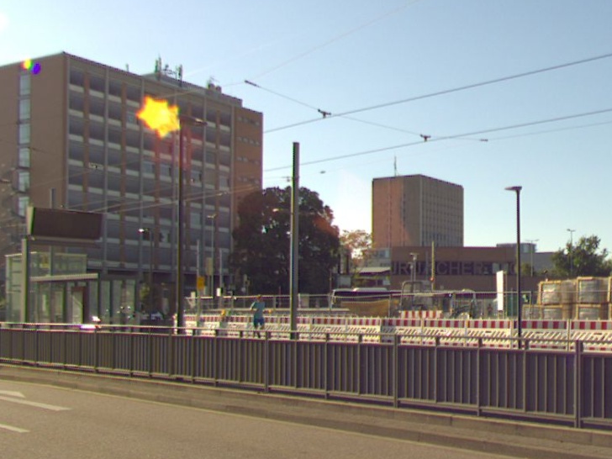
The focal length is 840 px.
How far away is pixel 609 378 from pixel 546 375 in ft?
2.70

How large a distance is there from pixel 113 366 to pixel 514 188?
11.3m

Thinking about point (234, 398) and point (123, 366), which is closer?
point (234, 398)

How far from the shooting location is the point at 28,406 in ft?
45.4

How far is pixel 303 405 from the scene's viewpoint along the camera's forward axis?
1210 centimetres

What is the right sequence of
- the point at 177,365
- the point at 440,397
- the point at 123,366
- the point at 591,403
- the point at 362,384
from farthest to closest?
the point at 123,366, the point at 177,365, the point at 362,384, the point at 440,397, the point at 591,403

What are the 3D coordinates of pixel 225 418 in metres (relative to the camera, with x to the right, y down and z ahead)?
(-1.11, 2.61, 12.13)

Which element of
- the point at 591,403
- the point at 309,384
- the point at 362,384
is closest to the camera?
the point at 591,403

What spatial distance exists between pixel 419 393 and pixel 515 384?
5.39 feet

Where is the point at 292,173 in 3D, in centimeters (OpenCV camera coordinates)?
(-35, -189, 3019)

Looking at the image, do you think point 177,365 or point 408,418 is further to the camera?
point 177,365

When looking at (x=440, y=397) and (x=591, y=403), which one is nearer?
(x=591, y=403)

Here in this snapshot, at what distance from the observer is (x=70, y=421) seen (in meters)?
11.9

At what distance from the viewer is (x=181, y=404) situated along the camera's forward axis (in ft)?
45.0

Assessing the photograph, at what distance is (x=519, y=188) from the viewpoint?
2237 centimetres

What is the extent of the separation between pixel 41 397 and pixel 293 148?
53.6 feet

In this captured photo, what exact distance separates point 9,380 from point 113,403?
5.78 meters

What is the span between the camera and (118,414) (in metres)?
12.7

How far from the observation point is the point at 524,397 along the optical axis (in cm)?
919

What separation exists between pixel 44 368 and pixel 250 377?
8.53 m

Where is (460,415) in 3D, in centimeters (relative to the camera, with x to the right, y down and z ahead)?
(188, 221, 997)

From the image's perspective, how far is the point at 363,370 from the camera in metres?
11.3

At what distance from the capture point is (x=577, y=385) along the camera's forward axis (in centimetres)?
867
